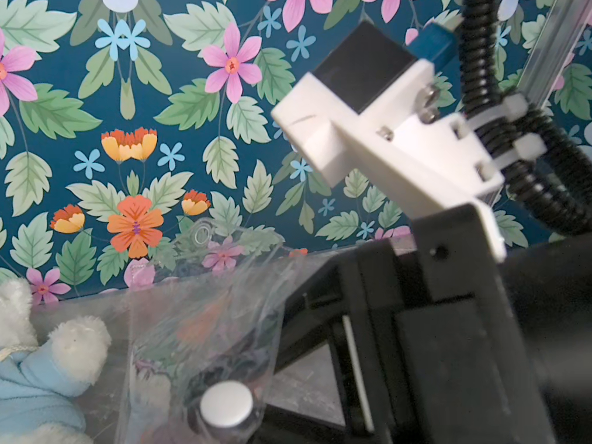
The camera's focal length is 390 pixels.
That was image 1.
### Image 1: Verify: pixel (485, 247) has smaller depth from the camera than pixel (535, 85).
Yep.

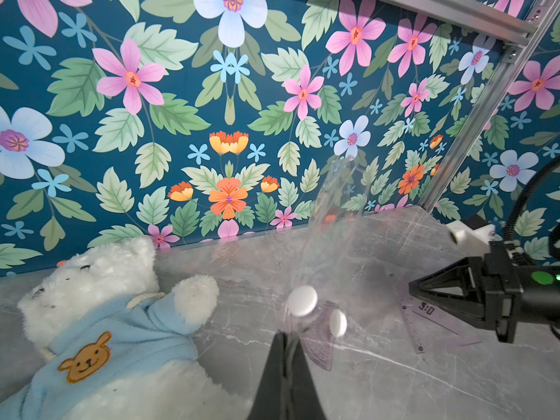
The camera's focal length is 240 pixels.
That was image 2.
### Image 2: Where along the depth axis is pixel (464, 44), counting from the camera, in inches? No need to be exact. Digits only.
17

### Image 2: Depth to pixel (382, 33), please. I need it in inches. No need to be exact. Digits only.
15

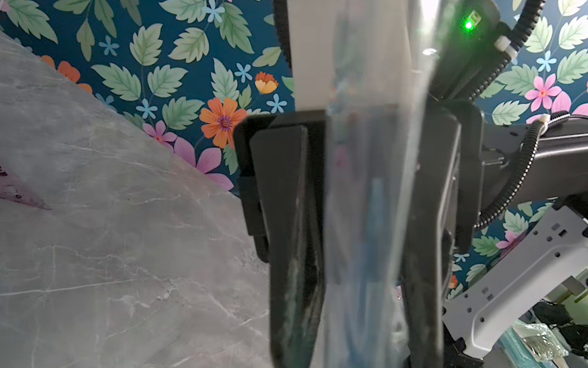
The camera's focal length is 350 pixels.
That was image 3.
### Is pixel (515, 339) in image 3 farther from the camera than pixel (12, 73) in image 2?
Yep.

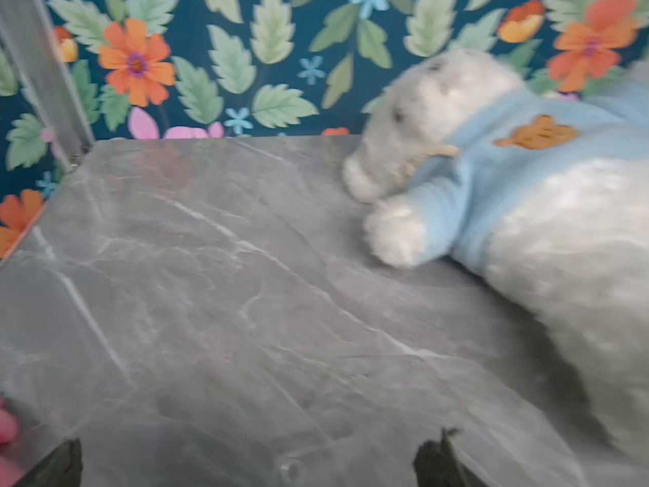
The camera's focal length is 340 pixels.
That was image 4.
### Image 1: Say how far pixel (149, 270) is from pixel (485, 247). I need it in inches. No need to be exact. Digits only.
19

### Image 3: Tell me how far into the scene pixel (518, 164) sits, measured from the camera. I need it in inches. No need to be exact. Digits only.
9

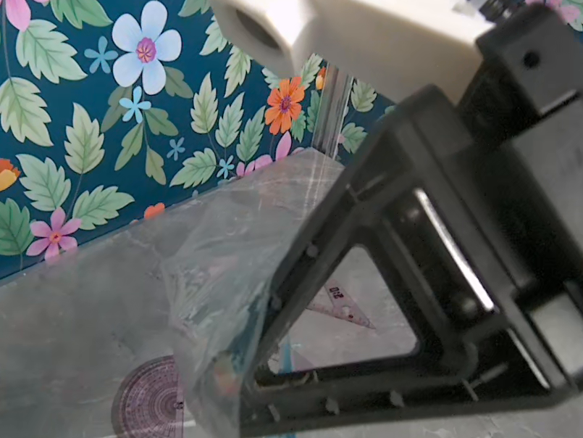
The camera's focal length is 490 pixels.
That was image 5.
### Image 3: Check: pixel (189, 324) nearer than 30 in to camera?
Yep.

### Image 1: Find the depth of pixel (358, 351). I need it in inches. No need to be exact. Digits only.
5

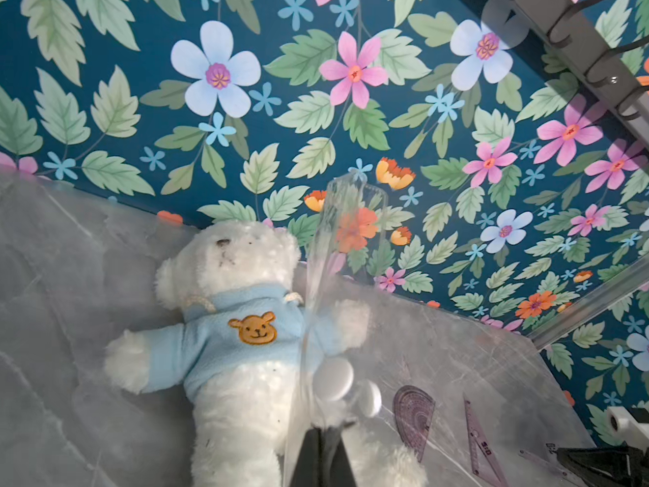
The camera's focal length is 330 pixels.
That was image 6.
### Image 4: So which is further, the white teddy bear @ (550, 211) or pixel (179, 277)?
pixel (179, 277)

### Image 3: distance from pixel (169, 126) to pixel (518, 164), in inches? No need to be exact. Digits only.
24

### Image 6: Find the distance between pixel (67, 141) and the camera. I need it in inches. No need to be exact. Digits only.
15

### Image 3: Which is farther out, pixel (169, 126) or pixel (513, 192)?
pixel (169, 126)

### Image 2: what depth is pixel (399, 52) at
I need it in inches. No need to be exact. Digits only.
16

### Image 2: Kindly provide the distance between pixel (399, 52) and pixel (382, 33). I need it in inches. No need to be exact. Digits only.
2

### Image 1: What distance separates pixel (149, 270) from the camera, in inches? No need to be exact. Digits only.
20

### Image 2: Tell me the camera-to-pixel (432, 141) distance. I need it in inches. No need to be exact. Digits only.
23

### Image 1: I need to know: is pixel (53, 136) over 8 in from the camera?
Yep.

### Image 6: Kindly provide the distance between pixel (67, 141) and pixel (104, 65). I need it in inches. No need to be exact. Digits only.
4

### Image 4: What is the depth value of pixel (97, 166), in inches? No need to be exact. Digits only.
14

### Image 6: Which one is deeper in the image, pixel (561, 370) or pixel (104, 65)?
pixel (561, 370)

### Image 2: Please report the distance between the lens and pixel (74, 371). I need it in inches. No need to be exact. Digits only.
8

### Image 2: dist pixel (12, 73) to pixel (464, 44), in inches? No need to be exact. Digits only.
27

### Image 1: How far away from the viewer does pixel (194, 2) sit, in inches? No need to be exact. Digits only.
16

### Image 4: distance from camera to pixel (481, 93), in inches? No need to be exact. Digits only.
10

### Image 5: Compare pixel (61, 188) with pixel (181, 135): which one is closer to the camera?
pixel (61, 188)

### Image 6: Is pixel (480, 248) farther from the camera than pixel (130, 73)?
Yep.

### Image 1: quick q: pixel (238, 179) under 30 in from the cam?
Yep.

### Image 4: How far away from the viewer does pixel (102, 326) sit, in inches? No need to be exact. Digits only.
9

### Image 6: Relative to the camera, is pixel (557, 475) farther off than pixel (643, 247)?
Nope.

